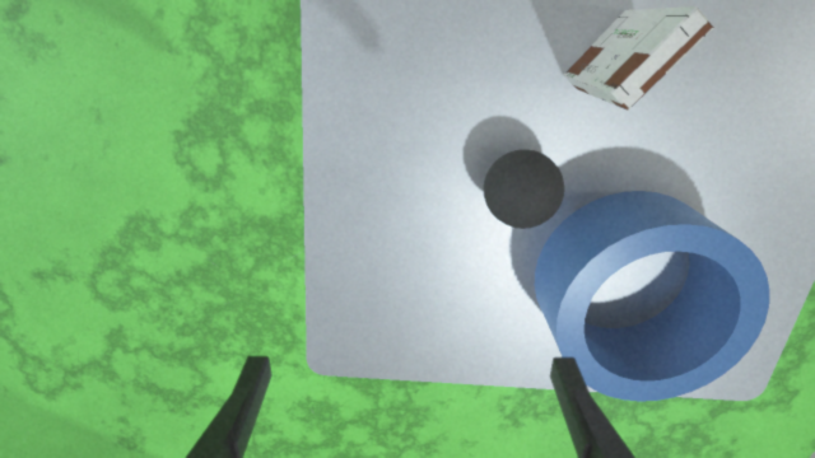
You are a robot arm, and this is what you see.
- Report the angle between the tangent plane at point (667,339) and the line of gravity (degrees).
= 0
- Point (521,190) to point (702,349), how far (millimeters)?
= 135
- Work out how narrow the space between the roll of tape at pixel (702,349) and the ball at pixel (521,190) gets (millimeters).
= 19
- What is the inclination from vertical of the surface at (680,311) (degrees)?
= 0
